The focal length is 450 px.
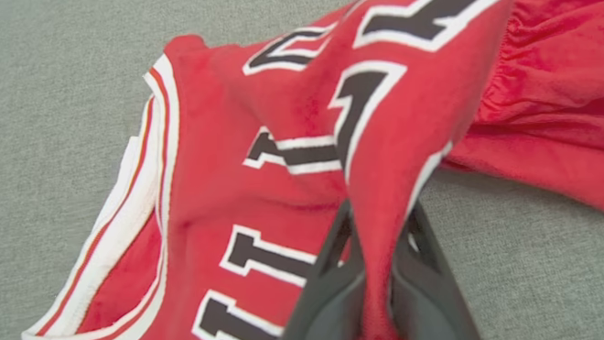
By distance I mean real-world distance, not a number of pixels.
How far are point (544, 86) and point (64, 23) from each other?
33.5cm

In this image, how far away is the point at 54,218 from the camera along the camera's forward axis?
267mm

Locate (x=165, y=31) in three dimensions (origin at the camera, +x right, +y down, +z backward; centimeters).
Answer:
(-9.2, -9.4, -32.1)

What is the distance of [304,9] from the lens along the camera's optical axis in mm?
301

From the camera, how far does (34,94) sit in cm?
32.0

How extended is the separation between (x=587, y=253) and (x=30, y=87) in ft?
1.145

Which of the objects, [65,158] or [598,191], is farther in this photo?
[65,158]

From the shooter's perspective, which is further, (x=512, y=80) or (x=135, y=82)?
(x=135, y=82)

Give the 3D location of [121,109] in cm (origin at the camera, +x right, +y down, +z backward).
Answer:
(-10.9, -3.7, -29.3)

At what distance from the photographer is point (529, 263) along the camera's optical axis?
0.638 ft

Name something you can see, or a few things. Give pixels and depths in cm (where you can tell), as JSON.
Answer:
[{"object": "red shorts", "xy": [600, 71], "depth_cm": 17.9}, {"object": "cloth", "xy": [253, 208]}]

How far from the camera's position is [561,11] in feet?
0.688

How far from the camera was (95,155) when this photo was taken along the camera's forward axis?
281 millimetres

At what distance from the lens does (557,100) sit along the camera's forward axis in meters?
0.185

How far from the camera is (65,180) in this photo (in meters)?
0.277

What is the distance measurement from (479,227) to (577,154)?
56 millimetres

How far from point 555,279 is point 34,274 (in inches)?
10.27

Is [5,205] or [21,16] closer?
[5,205]
